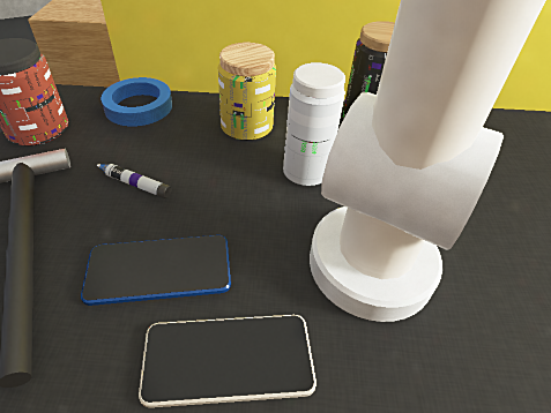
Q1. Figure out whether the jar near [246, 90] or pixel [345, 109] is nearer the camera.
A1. the jar near [246, 90]

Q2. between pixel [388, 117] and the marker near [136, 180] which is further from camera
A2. the marker near [136, 180]

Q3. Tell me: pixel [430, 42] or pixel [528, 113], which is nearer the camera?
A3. pixel [430, 42]

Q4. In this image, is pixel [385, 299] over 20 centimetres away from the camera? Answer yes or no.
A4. yes

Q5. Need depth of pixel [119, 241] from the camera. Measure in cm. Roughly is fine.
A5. ~45 centimetres

